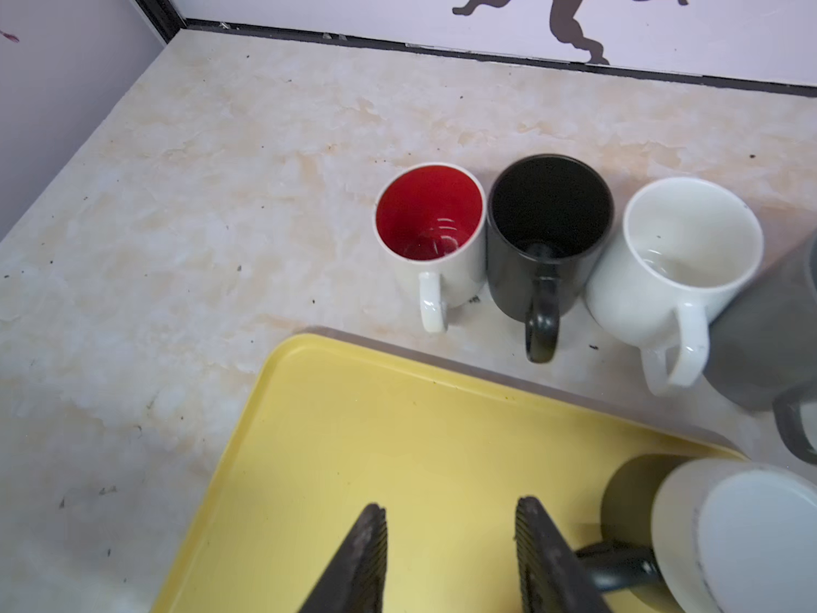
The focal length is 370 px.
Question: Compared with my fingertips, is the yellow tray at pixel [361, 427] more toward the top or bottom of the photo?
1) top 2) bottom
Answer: 1) top

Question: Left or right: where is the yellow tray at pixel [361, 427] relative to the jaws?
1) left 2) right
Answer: 1) left

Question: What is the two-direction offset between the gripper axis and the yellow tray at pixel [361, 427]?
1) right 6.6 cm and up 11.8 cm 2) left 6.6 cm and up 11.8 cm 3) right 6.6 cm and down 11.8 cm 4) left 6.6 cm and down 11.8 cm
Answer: 4) left 6.6 cm and down 11.8 cm

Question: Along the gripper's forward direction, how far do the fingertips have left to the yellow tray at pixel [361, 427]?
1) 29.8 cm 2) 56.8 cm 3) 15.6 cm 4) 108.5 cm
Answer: 3) 15.6 cm

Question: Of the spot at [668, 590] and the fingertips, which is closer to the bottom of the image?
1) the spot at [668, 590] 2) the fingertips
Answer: 1) the spot at [668, 590]

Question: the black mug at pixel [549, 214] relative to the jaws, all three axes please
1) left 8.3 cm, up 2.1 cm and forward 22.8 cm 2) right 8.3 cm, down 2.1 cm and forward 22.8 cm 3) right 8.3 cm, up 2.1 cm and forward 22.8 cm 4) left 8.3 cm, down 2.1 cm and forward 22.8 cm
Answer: 3) right 8.3 cm, up 2.1 cm and forward 22.8 cm

